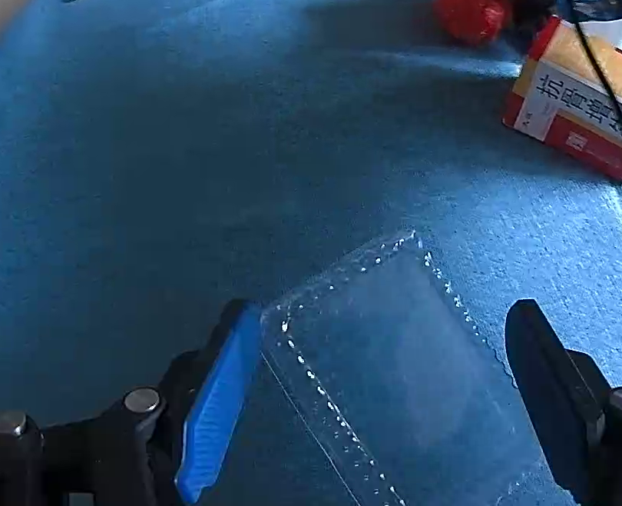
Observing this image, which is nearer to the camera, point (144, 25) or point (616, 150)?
point (616, 150)

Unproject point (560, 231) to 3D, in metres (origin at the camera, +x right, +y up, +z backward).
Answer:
(0.118, 0.008, -0.202)

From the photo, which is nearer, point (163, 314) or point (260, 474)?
point (260, 474)

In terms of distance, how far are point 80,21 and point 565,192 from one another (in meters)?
0.37

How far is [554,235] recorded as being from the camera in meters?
0.20

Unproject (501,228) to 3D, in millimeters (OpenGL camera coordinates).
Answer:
(88, 10, -207)

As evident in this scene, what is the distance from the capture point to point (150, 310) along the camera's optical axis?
0.20m

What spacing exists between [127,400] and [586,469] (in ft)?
0.26

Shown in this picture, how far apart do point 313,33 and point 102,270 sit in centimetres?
19.2

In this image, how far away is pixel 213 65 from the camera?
0.27 meters

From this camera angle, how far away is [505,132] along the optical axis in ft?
0.76

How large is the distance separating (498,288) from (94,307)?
185 mm

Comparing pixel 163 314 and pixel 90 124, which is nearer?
pixel 163 314

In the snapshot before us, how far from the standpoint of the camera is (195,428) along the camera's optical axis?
0.255ft

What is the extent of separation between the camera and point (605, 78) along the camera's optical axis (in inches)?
7.21

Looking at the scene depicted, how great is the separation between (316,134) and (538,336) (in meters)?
0.17

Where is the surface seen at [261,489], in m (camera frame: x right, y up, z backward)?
(-0.022, -0.092, -0.167)

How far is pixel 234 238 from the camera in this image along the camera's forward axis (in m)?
0.22

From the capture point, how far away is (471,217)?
8.29 inches

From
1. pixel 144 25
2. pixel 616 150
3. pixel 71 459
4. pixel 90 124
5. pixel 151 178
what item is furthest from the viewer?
pixel 144 25

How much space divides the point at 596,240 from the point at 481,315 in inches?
2.86

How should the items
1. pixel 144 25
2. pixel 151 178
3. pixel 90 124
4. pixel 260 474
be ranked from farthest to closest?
1. pixel 144 25
2. pixel 90 124
3. pixel 151 178
4. pixel 260 474

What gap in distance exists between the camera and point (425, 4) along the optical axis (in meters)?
0.29
